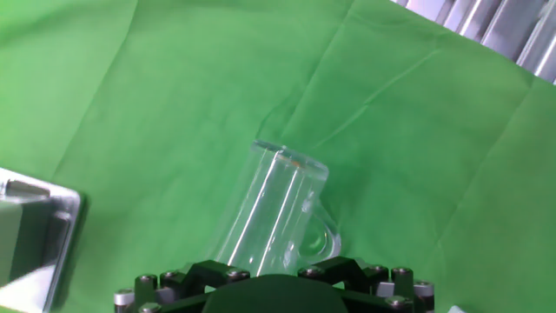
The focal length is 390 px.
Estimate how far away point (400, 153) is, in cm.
37.4
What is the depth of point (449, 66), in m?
0.368
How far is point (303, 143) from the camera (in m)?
0.378
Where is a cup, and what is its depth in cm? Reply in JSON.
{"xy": [276, 237], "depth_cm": 38.0}
